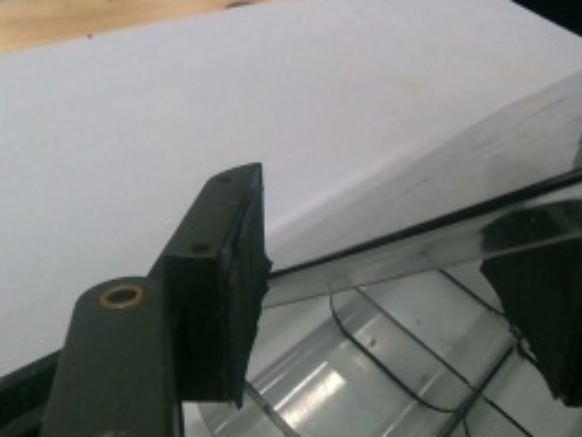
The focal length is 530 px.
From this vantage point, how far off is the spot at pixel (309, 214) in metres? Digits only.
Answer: 0.242
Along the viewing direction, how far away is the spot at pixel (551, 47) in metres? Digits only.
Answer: 0.446
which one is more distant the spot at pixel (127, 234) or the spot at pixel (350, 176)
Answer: spot at pixel (350, 176)
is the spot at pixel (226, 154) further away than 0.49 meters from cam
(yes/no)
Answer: no
